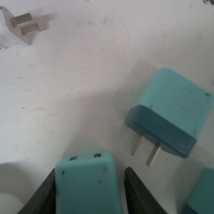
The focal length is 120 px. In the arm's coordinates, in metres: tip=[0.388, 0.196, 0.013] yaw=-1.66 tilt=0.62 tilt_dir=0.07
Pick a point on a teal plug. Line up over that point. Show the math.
Teal plug: at (86, 183)
Where the gripper would land: (90, 173)
Error right in the image ≈ 0.000 m
Error up in the image ≈ 0.002 m
Image right, in the arm's axes = (cos(yaw), sin(yaw)) = (cos(-1.66), sin(-1.66)) = (-0.089, -0.996)
Image up, in the arm's axes = (-sin(yaw), cos(yaw)) = (0.996, -0.089)
Move = error right · image right + error up · image up = 0.000 · (-0.089, -0.996) + 0.002 · (0.996, -0.089) = (0.002, 0.000) m
Goal = tip + move = (0.388, 0.196) + (0.002, 0.000) = (0.390, 0.196) m
Distance to move = √(0.002² + 0.000²) = 0.002 m
Lined up already (within 0.02 m)? 0.002 < 0.02, so yes
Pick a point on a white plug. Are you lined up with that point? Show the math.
White plug: at (14, 27)
Where the gripper would land: (90, 173)
Error right in the image ≈ -0.058 m
Error up in the image ≈ 0.107 m
Image right, in the arm's axes = (cos(yaw), sin(yaw)) = (cos(-1.66), sin(-1.66)) = (-0.089, -0.996)
Image up, in the arm's axes = (-sin(yaw), cos(yaw)) = (0.996, -0.089)
Move = error right · image right + error up · image up = -0.058 · (-0.089, -0.996) + 0.107 · (0.996, -0.089) = (0.112, 0.048) m
Goal = tip + move = (0.388, 0.196) + (0.112, 0.048) = (0.500, 0.244) m
Distance to move = √(0.112² + 0.048²) = 0.122 m
Lined up (within 0.02 m)? 0.122 ≥ 0.02, so no
